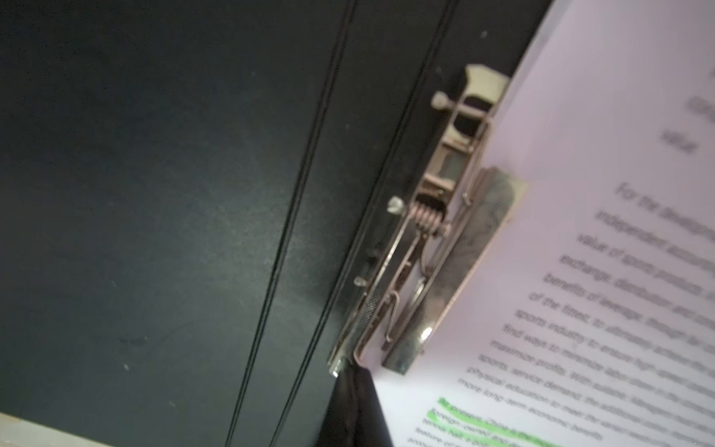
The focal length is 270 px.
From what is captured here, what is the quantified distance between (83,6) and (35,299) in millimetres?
97

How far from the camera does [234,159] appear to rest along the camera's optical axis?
0.231 feet

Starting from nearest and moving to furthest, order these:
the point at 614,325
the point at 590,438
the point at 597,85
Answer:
the point at 597,85, the point at 614,325, the point at 590,438

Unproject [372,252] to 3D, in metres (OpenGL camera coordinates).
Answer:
(0.004, -0.008, -0.077)

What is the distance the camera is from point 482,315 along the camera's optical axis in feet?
0.275

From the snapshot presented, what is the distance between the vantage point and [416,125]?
0.064 metres

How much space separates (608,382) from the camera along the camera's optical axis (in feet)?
0.305

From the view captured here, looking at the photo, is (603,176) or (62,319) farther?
(62,319)

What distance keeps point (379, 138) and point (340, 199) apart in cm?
1.8

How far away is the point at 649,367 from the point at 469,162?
9.2 centimetres

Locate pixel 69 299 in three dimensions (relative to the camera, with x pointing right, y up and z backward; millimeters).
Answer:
(-102, -25, -94)

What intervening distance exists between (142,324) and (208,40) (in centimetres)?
9.2

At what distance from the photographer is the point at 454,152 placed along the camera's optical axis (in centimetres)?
6.5

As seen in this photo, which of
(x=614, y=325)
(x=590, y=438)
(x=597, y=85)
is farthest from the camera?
(x=590, y=438)

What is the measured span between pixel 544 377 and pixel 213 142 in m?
0.124

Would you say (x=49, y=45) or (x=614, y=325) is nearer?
(x=49, y=45)

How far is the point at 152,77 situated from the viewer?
6.4 cm

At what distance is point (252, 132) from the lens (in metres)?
0.068

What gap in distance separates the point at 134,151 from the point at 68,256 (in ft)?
0.154

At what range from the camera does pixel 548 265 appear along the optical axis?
0.076 meters

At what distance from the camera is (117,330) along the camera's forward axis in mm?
98

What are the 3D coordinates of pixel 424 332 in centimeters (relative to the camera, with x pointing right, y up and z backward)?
(2.1, -3.2, -8.6)

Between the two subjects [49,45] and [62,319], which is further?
[62,319]
